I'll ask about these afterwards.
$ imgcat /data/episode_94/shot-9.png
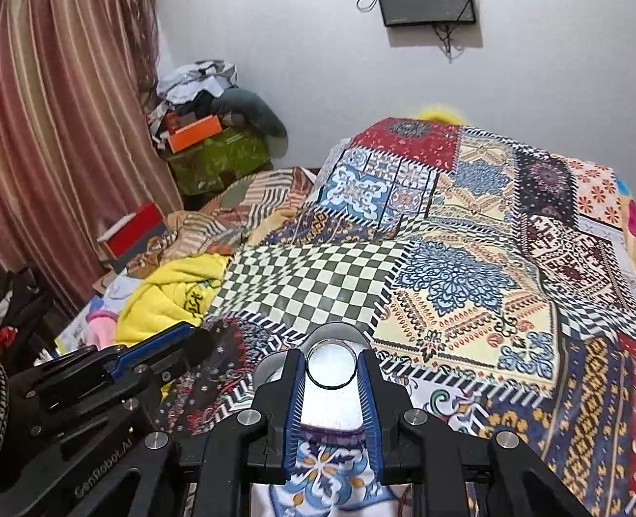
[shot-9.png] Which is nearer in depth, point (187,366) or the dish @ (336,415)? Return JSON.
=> {"result": "point (187,366)"}
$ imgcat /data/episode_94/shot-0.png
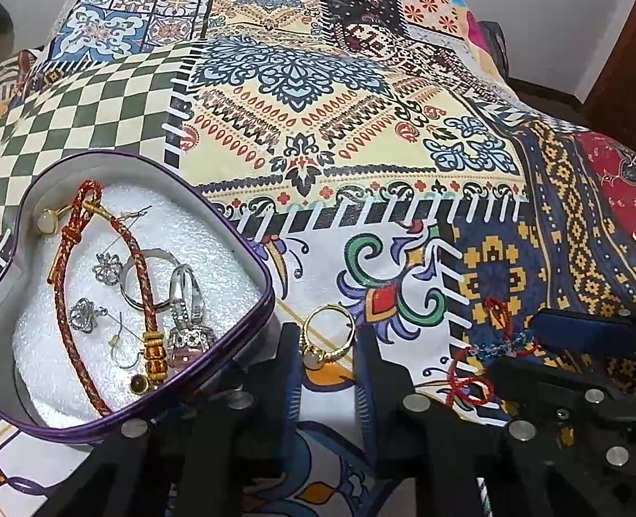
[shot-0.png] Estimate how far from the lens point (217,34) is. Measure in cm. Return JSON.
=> {"result_cm": 36.4}
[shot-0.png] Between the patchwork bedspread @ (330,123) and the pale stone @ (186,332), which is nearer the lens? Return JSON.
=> {"result": "pale stone"}
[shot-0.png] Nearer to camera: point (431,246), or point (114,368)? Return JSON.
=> {"result": "point (114,368)"}
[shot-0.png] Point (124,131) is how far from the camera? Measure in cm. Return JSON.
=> {"result_cm": 14.2}
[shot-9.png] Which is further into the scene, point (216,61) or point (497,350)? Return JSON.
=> {"result": "point (216,61)"}
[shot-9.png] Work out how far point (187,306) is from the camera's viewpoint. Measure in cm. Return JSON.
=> {"result_cm": 48.2}
